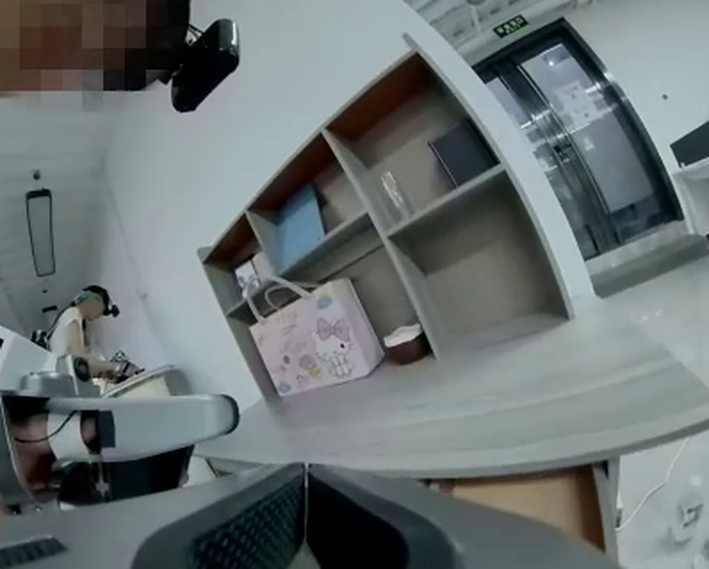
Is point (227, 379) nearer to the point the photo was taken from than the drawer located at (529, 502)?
No.
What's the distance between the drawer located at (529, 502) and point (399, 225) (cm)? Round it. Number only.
47
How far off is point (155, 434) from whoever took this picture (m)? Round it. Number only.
0.10
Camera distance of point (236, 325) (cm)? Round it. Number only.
85
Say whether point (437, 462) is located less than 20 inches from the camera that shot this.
Yes.
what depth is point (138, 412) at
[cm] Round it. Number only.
10
